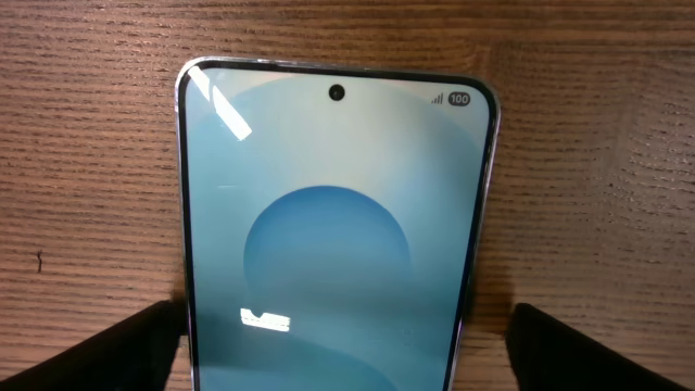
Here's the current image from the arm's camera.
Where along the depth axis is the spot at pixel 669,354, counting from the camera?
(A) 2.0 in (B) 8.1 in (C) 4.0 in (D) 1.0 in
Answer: (C) 4.0 in
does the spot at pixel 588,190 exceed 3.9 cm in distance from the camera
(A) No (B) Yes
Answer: (B) Yes
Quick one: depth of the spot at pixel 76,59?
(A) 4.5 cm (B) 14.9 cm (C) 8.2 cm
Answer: (C) 8.2 cm
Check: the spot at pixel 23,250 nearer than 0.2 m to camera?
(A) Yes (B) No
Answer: (A) Yes
